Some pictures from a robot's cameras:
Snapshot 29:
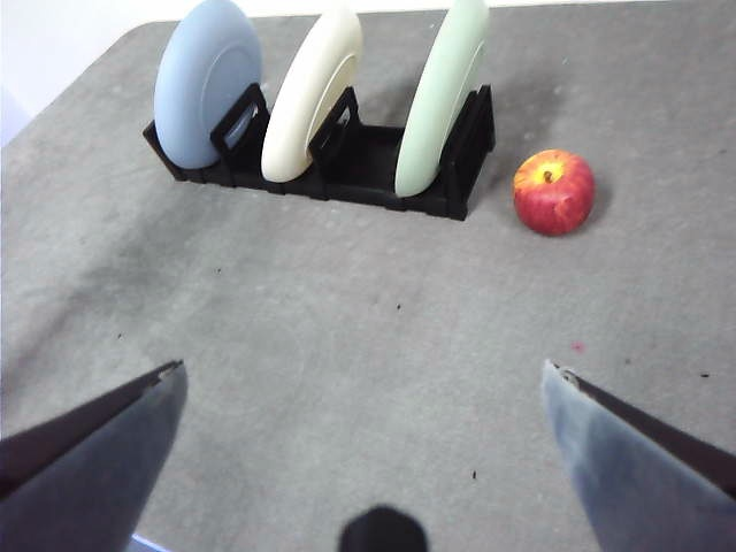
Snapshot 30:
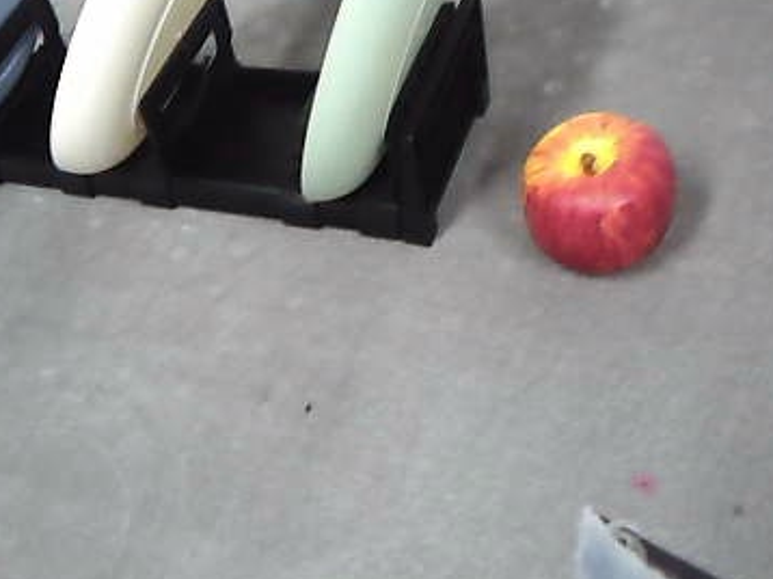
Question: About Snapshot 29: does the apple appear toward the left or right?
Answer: Right.

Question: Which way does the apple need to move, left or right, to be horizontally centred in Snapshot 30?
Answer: Left.

